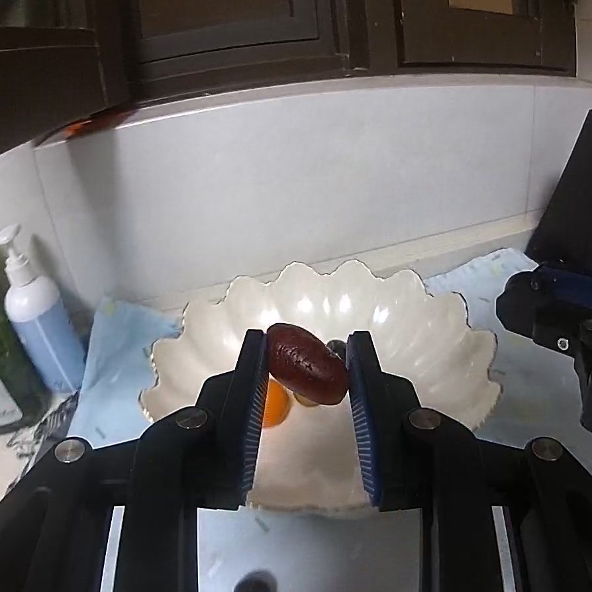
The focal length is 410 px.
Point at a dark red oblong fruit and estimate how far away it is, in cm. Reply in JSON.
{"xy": [302, 363], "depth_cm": 11.1}
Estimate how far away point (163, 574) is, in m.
0.04
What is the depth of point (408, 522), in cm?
22.7
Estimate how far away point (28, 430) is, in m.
0.30
